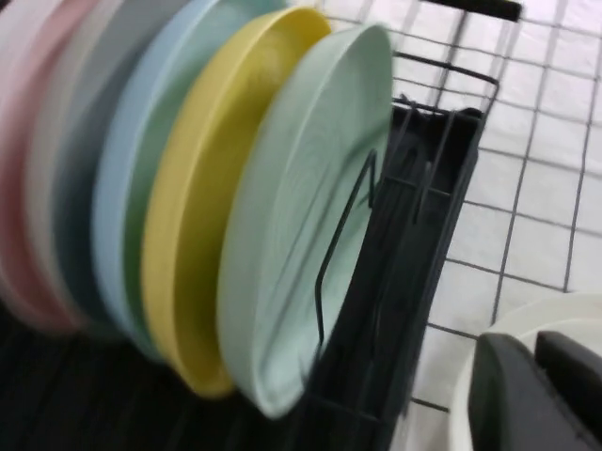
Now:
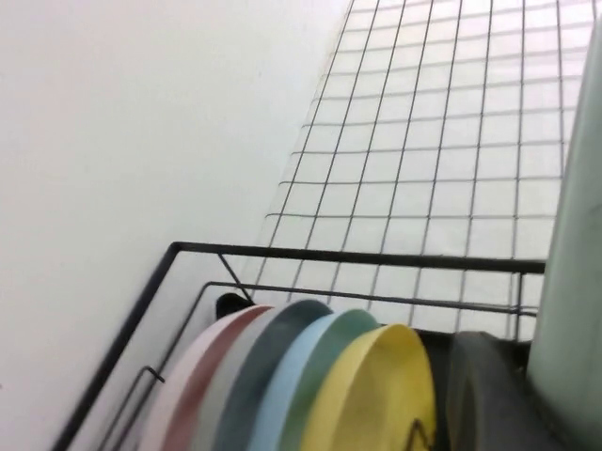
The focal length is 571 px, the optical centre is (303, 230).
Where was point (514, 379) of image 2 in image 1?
on the gripper
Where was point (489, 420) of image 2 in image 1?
on the gripper
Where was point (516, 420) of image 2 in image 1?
on the gripper
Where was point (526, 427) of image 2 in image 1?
on the gripper
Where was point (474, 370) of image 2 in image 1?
on the gripper
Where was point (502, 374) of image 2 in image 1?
on the gripper
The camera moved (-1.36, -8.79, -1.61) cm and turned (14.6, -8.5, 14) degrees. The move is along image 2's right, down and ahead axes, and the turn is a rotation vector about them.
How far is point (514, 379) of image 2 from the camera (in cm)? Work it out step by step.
Match in image 1: it moves with the camera, so can't triangulate
Estimated depth ≈ 9.3 cm
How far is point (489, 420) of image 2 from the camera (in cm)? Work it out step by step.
Match in image 1: it moves with the camera, so can't triangulate
Estimated depth ≈ 8.1 cm
